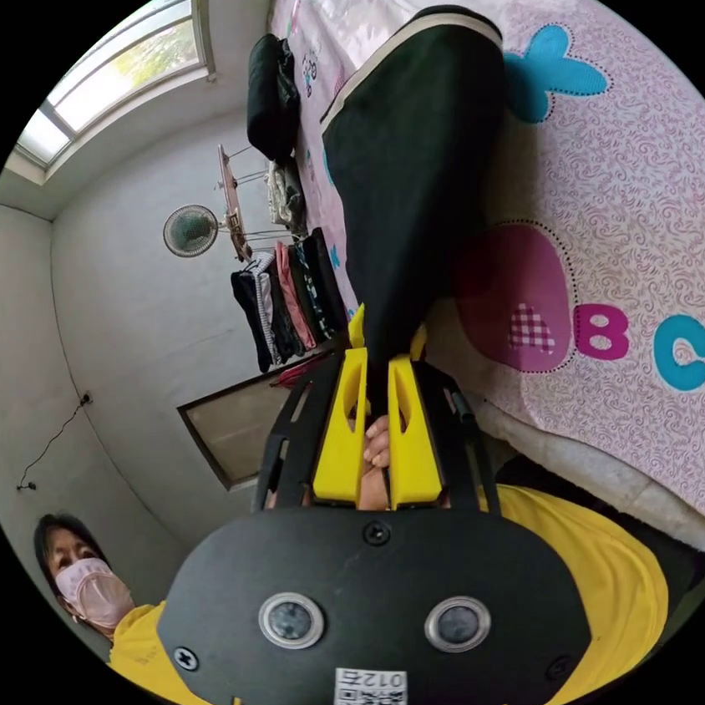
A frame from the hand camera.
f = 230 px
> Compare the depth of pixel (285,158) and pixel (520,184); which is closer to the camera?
Pixel (520,184).
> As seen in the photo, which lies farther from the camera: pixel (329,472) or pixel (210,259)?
Pixel (210,259).
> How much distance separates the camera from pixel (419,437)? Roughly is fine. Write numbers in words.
Seventy-three millimetres.
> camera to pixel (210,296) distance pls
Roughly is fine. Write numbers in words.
One thousand four hundred thirty-five millimetres.
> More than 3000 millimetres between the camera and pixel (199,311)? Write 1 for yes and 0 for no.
0
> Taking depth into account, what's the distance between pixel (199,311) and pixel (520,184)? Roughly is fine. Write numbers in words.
One thousand seven hundred eighty-seven millimetres.
